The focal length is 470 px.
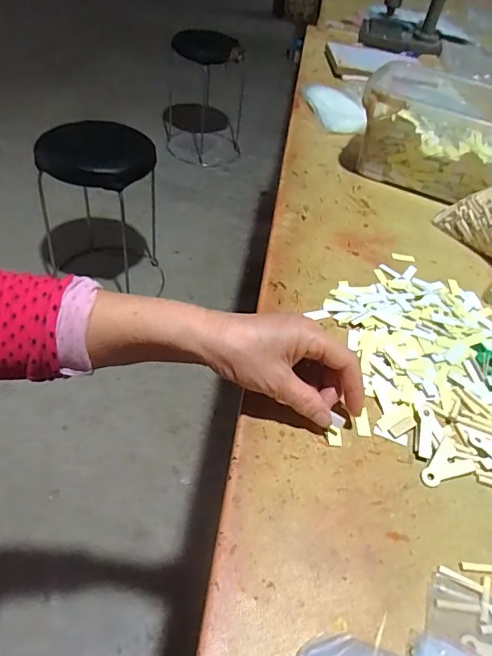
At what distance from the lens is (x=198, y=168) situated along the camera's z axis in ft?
6.426

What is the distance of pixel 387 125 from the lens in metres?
0.629

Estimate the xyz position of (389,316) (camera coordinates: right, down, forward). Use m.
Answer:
(0.145, -0.012, 0.467)

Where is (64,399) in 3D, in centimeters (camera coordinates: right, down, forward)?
(-44.2, 17.4, 114.6)

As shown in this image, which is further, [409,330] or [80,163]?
[80,163]

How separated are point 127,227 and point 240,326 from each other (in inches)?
55.25

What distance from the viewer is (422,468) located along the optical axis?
0.364 meters

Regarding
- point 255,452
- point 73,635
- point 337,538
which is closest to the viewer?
point 337,538

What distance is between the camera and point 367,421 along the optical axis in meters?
0.387

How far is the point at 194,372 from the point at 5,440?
1.555ft

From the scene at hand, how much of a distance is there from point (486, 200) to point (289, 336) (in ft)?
1.256

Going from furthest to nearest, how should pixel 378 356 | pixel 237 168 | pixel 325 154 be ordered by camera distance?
pixel 237 168 → pixel 325 154 → pixel 378 356

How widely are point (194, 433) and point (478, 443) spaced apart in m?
0.843

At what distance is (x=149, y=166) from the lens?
1.134 metres

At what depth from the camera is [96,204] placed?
1.644 metres

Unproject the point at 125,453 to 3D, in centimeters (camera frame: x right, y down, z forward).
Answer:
(-28.2, 29.4, 109.5)

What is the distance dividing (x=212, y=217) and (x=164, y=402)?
808 millimetres

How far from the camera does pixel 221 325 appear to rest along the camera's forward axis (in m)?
0.342

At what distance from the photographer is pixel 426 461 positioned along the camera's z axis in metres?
0.365

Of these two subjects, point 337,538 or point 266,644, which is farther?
point 337,538

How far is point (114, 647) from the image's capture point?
0.843 m

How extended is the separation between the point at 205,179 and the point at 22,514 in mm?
1389

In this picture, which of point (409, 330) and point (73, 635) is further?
point (73, 635)
